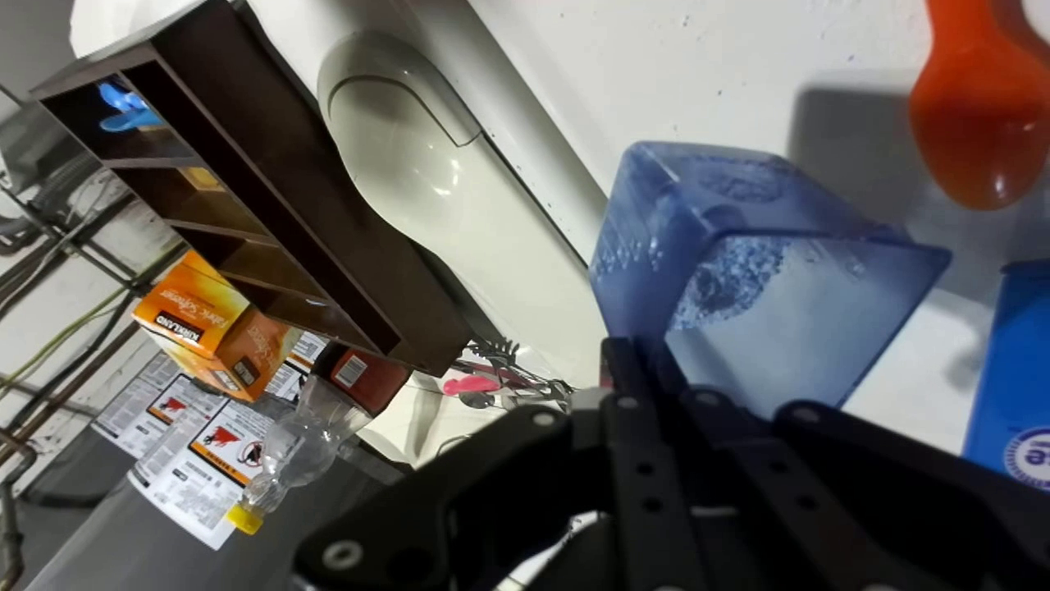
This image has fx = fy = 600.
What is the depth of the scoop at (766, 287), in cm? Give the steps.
Actual span ~ 8.3 cm
Edge pixels: (609, 199), (882, 352)
Span in pixels = sqrt((882 - 609)**2 + (352 - 199)**2) = 313 px
Depth = focal length * actual span / span in pixels = 600 * 8.3 / 313 = 15.9 cm
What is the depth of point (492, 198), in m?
0.335
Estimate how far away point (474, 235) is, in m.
0.375
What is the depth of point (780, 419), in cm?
12.1
